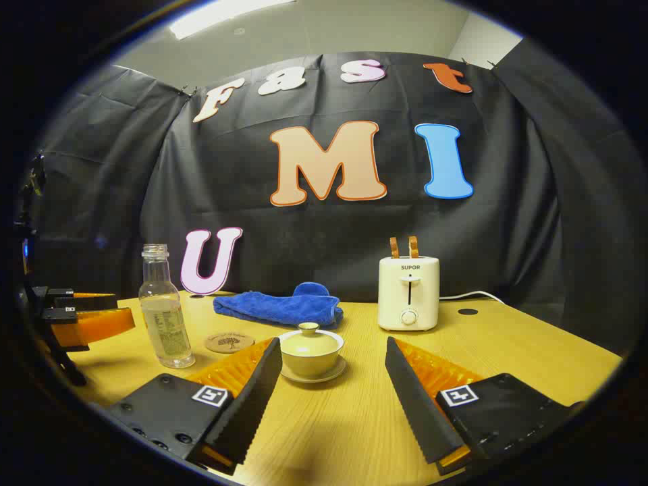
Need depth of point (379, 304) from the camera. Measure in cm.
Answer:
42.7
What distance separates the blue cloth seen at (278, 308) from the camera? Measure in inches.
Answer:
19.5
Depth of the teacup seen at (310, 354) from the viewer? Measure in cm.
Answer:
21.4
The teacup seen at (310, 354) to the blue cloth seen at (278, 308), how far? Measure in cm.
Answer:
29.8
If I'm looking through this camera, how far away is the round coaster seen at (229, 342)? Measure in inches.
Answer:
13.1
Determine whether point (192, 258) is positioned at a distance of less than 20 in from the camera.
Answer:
No.
